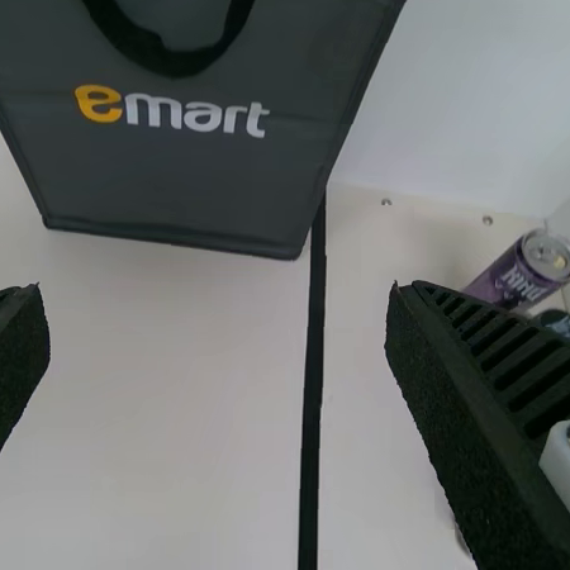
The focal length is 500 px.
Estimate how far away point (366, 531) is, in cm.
44.9
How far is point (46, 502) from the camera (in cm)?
42.3
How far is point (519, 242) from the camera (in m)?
0.448
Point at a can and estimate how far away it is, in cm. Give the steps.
Pixel: (525, 271)
Endpoints: (503, 253), (544, 298)
Size in the image = sqrt((544 - 503)^2 + (298 - 253)^2) = 61 px
Actual size ≈ 5.3 cm
Distance = focal length * actual size / size in the image = 500 * 5.3 / 61 = 43.4 cm
